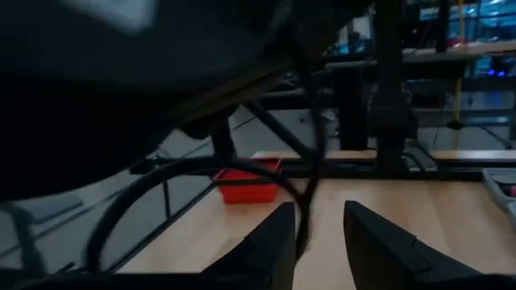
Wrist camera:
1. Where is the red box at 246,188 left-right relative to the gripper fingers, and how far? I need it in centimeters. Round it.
Maybe 9 centimeters to the left.
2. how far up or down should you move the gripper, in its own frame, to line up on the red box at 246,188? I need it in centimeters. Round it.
Move 17 centimeters down.
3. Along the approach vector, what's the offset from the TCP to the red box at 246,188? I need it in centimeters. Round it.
37 centimeters from the fingertips.
